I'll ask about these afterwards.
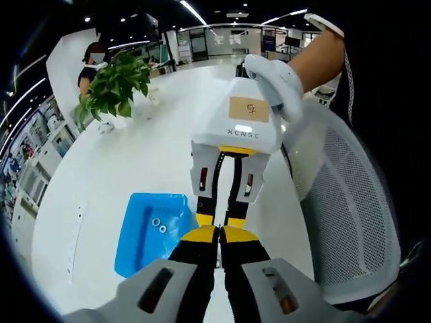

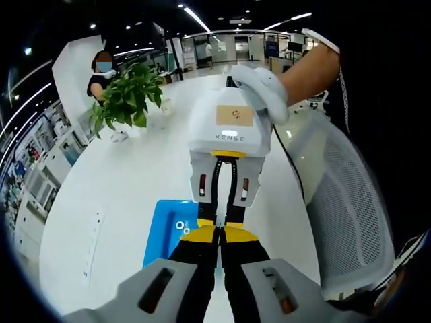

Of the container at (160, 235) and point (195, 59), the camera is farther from point (195, 59).
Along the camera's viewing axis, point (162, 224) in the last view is 27.7 centimeters out.
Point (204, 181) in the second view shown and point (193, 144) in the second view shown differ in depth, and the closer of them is point (193, 144) in the second view shown.
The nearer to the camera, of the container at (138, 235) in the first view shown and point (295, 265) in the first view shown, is point (295, 265) in the first view shown.
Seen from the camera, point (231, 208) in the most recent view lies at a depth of 16.3 centimeters.
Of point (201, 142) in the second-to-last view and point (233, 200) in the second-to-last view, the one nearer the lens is point (201, 142) in the second-to-last view.
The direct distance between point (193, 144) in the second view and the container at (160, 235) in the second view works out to 25.7 centimeters.
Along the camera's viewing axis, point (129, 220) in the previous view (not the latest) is 21.3 centimeters out.
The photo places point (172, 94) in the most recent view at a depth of 105.2 centimeters.
